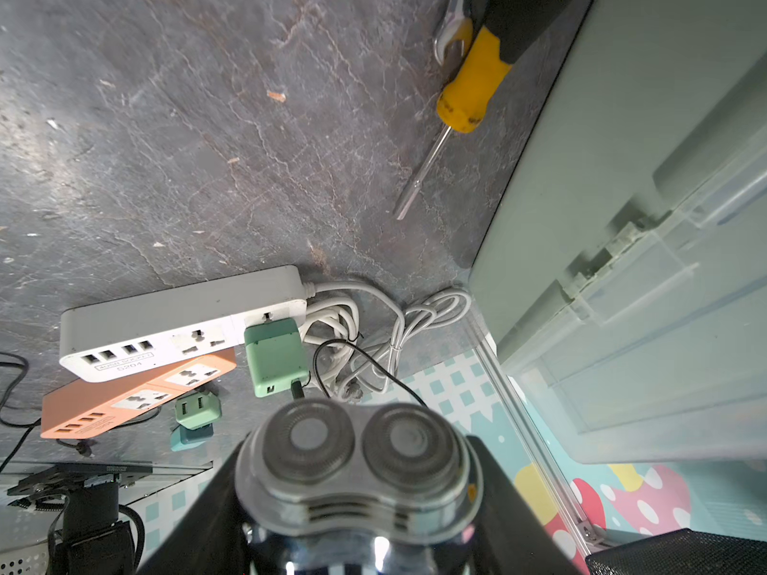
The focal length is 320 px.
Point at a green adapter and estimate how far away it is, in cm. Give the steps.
Pixel: (277, 360)
Edge pixels: (268, 322), (284, 390)
Span in pixels = √((284 − 268)² + (390 − 322)²) = 70 px
True span ≈ 5.0 cm
Depth = focal length × true span / span in pixels = 320 × 5.0 / 70 = 22.9 cm
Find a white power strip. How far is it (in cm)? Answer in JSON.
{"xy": [126, 336], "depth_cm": 20.7}
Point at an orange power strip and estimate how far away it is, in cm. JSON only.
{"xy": [85, 408], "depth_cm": 26.1}
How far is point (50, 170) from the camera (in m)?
0.14
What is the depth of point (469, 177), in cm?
25.7
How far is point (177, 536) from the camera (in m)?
0.06
